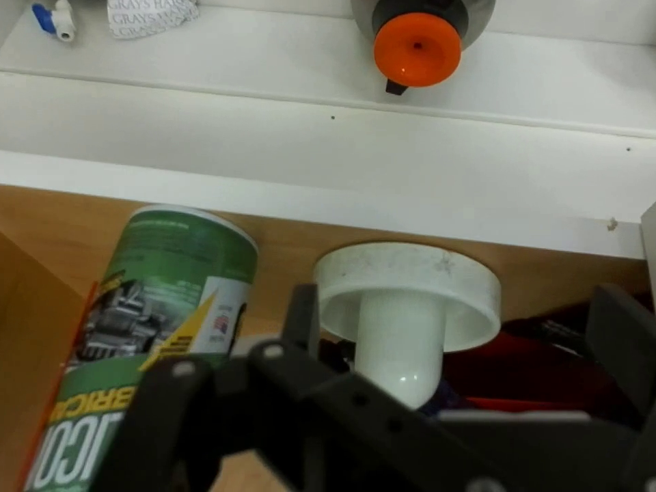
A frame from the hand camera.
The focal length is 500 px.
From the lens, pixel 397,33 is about 51 cm away.
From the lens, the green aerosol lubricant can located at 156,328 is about 21 cm away.
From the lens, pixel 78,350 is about 21 cm away.
